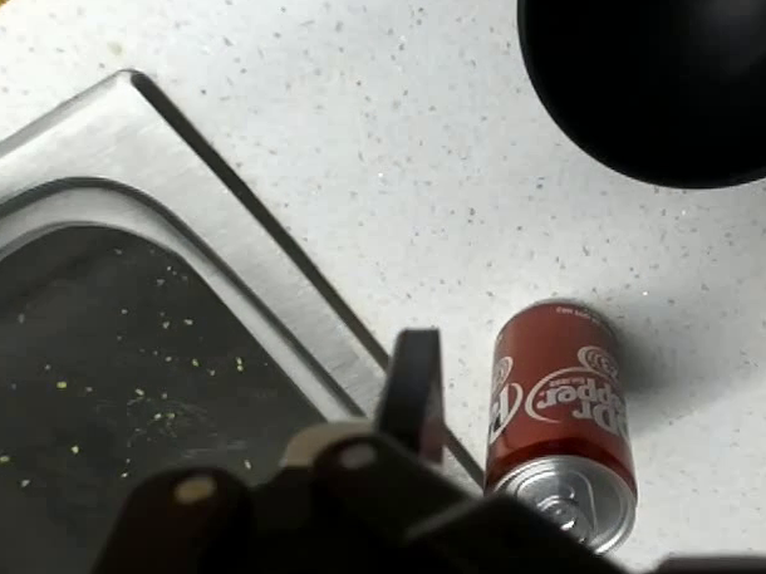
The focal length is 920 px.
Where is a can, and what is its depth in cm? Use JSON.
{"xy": [561, 440], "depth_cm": 34.0}
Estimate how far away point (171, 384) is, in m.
0.57
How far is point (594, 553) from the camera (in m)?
0.09
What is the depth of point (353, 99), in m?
0.37
